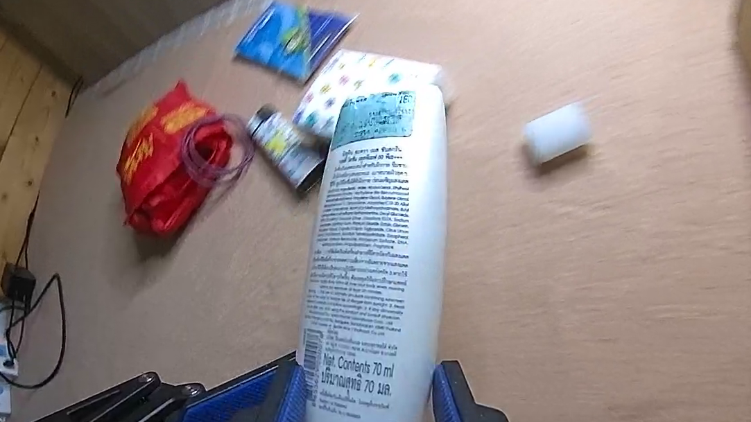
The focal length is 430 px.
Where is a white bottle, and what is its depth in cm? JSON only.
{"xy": [366, 355], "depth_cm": 11.4}
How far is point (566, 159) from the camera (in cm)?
17.8
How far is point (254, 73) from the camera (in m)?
0.310
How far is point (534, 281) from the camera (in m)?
0.173
